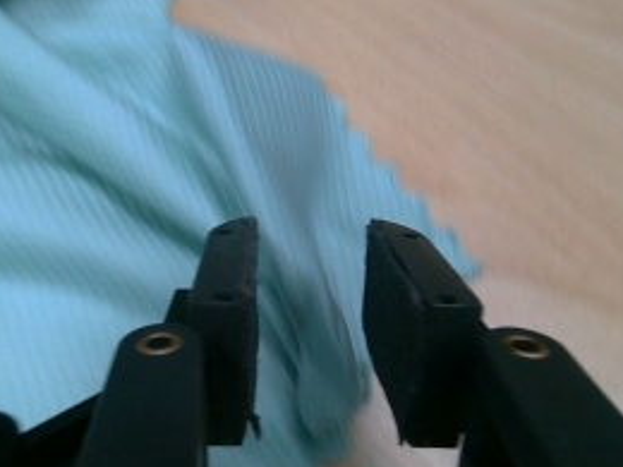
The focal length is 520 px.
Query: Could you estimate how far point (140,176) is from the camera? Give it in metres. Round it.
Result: 0.13 m
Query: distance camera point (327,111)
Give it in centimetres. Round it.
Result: 16 cm
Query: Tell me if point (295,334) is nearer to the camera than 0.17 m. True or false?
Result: True
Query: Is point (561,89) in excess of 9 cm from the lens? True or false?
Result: True
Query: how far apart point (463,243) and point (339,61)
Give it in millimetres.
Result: 74 mm
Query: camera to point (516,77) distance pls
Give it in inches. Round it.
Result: 7 in
